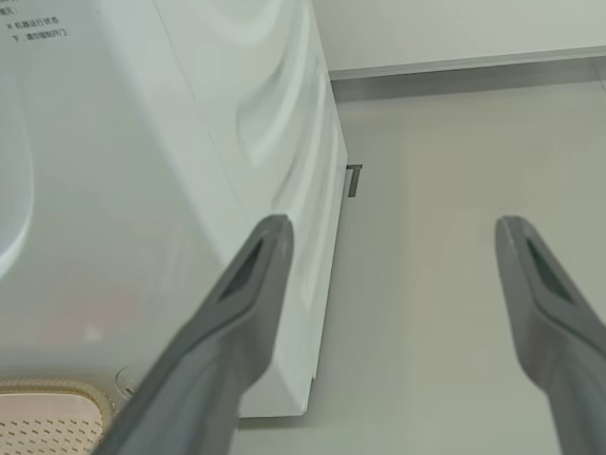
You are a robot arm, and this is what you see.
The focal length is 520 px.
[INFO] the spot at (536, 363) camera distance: 3 inches
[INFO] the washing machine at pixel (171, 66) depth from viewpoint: 12 inches
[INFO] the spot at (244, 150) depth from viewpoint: 16 inches
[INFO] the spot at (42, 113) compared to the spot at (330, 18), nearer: The spot at (42, 113)
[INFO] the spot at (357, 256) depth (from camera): 27 inches
